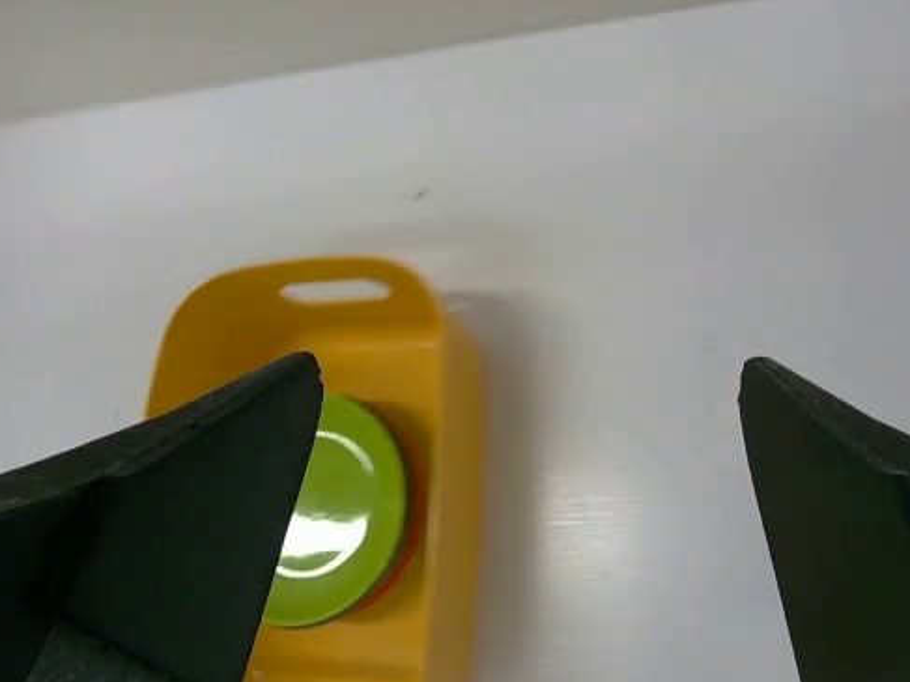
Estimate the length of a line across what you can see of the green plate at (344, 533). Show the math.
Actual span ≈ 13.1 cm
Edges: (319, 622), (377, 419)
Span in the image = sqrt((377 - 319)^2 + (622 - 419)^2) = 211 px
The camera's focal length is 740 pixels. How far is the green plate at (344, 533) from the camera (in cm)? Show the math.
Depth = focal length * actual span / span in the image = 740 * 13.1 / 211 = 45.9 cm
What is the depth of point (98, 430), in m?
0.62
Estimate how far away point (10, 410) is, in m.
0.65
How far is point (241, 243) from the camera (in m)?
0.65
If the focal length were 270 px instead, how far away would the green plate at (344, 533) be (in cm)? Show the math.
Depth = focal length * actual span / span in the image = 270 * 13.1 / 211 = 16.8 cm
